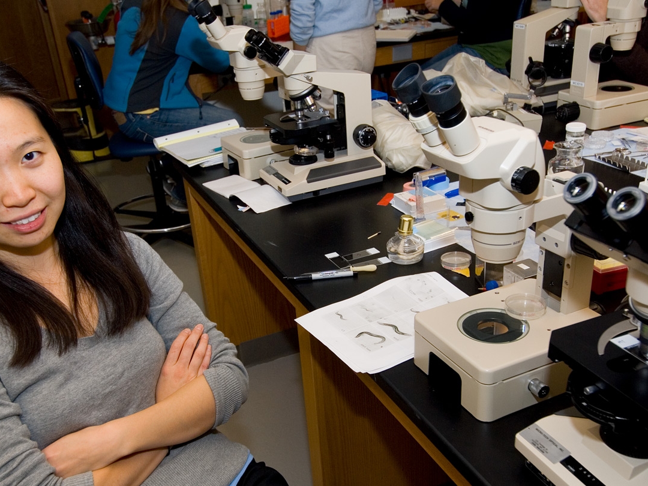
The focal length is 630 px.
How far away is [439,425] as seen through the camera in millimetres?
939

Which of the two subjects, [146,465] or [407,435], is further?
[407,435]

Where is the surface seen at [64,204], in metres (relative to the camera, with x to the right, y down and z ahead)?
(-0.49, -0.07, 1.16)

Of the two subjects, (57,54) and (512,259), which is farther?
(57,54)

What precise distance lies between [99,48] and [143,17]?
1.84m

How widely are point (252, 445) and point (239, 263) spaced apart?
65 cm

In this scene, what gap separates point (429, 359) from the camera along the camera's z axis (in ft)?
3.33

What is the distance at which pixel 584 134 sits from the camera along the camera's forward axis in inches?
79.1

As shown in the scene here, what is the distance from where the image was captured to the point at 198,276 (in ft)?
9.89

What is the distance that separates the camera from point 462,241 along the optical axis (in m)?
1.46

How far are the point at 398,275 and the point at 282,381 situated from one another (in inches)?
43.5

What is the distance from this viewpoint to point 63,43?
4.82 meters

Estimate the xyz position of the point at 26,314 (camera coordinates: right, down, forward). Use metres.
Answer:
(-0.49, 0.12, 1.02)

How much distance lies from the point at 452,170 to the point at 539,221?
16 cm

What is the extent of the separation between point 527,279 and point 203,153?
1.30 metres

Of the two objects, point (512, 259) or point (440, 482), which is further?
point (440, 482)

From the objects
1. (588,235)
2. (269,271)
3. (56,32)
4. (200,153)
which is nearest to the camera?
(588,235)

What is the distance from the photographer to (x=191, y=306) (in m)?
1.29

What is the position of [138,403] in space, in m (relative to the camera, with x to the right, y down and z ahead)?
(-0.34, 0.30, 1.15)

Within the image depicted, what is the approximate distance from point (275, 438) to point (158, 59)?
5.83ft

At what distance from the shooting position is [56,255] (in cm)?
116

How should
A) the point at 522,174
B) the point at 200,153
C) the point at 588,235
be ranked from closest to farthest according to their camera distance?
the point at 588,235, the point at 522,174, the point at 200,153

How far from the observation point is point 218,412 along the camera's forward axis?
3.83 feet
